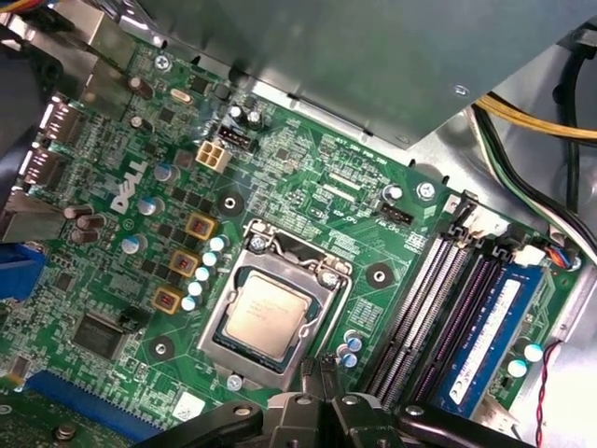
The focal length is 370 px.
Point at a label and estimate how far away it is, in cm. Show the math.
Location: (510, 288)
Edges: (453, 401), (514, 281)
Size in the image = √((514 - 453)² + (401 - 281)²) = 135 px
True size ≈ 5.4 cm
Depth = focal length × true size / size in the image = 370 × 5.4 / 135 = 14.8 cm
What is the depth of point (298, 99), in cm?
17.5
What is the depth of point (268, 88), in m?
0.18
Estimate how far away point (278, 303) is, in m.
0.16
